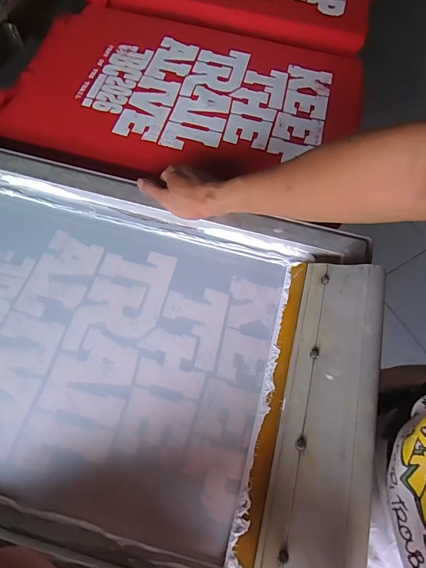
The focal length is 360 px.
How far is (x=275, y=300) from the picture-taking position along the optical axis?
482 millimetres

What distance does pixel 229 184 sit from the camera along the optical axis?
1.411ft

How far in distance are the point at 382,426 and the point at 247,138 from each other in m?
0.48

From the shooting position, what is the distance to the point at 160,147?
1.948ft

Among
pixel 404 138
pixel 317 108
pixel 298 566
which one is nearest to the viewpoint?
pixel 404 138

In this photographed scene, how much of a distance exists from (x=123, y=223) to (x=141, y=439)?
11.48 inches

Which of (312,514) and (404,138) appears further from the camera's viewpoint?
(312,514)

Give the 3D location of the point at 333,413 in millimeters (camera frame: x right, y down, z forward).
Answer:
(128, 137, 378)

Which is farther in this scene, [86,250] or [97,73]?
[97,73]

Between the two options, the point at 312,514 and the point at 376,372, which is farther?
the point at 376,372

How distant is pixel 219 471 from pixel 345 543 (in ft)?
0.45

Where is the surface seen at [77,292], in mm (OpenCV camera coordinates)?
(-179, 10, 484)

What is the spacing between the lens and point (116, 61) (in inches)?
26.51

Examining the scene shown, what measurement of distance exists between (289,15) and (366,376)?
763 mm

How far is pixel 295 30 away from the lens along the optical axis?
72.8cm

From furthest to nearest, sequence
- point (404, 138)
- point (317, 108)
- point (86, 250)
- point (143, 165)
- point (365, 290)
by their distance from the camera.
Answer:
point (317, 108) → point (143, 165) → point (86, 250) → point (365, 290) → point (404, 138)

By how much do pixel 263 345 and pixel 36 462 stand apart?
0.928ft

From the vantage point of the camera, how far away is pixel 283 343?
1.458ft

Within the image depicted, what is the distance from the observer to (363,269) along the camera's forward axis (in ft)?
1.47

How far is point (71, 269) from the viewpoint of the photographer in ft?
1.62

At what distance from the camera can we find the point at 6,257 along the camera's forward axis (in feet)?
1.64

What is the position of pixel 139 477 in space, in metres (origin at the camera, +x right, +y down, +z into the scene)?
(-0.078, 0.207, 0.397)

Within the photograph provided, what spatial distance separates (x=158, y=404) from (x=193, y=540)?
0.453ft
